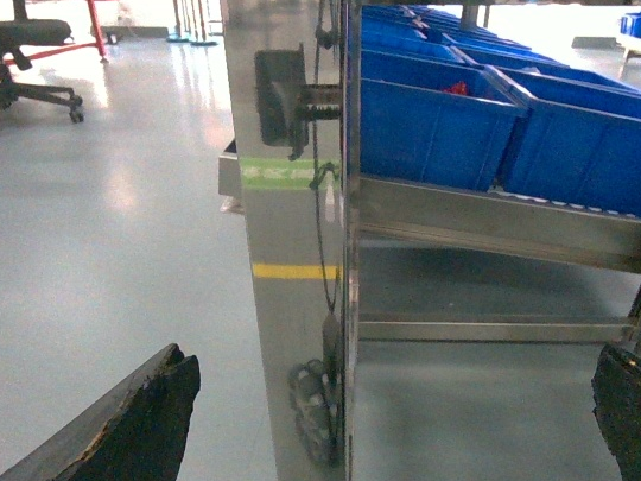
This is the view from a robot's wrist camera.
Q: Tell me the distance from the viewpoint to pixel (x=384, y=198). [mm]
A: 822 millimetres
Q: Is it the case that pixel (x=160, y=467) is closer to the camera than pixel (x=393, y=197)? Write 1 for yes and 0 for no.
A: 1
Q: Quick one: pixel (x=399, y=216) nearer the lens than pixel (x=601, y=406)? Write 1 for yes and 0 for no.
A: 0
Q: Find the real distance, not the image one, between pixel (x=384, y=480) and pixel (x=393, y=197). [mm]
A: 447 millimetres
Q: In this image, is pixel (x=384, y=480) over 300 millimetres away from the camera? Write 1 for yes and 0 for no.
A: 1
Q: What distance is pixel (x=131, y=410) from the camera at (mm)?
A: 77 millimetres
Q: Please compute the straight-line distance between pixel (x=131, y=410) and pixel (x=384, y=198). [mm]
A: 764 millimetres
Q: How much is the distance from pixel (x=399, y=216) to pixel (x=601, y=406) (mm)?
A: 753 millimetres
